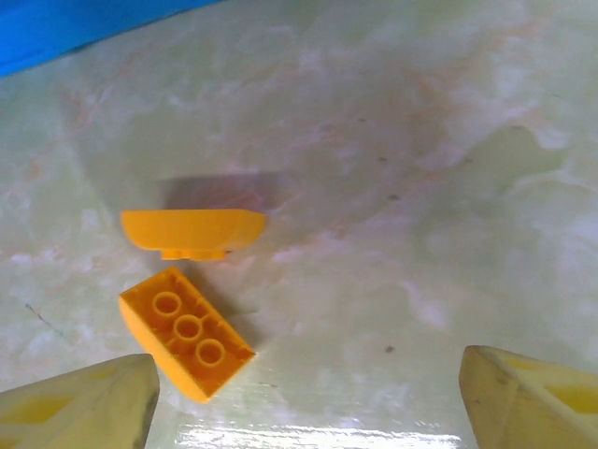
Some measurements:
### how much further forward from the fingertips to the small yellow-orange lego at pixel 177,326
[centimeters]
Approximately 6.7 centimeters.

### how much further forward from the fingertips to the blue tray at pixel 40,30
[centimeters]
Approximately 13.6 centimeters.

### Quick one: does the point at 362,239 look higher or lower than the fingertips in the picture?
Higher.

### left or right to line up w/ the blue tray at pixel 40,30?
Left.

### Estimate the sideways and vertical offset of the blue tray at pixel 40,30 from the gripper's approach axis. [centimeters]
Left: 13.3 centimeters; up: 8.5 centimeters.

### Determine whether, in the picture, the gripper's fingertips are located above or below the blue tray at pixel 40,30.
Below.

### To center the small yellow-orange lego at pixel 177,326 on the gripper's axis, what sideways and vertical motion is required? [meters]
Left: 0.060 meters; down: 0.044 meters.

